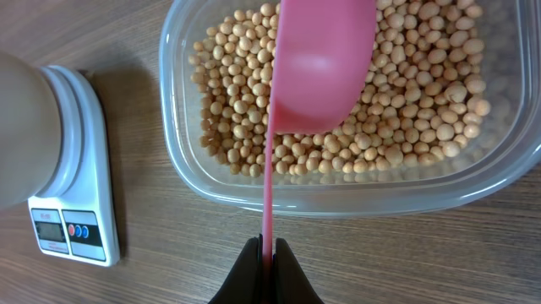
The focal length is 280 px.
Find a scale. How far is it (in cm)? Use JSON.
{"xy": [72, 214], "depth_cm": 29.5}
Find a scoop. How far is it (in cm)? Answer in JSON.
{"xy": [327, 26], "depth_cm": 9.5}
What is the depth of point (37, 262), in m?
0.38
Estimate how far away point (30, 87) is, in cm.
23.7
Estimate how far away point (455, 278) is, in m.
0.15
